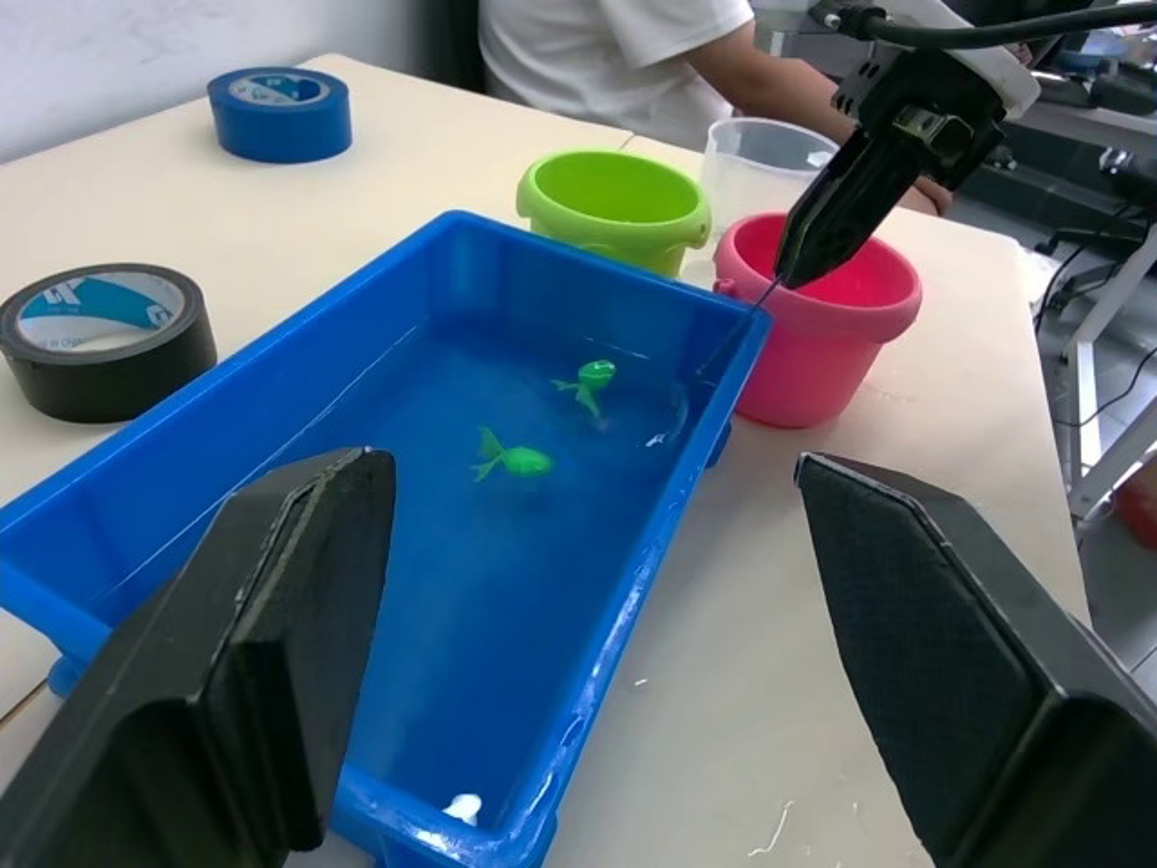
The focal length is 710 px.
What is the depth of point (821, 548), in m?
0.095
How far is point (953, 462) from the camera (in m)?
0.389
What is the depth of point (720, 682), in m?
0.259
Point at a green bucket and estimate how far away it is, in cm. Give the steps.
Location: (617, 190)
Opposite edges: (524, 173), (707, 234)
Size in pixels = sqrt((707 - 524)^2 + (234 - 173)^2) = 193 px
Physical size ≈ 11.5 cm
Depth = focal length * physical size / size in pixels = 710 * 11.5 / 193 = 42.3 cm
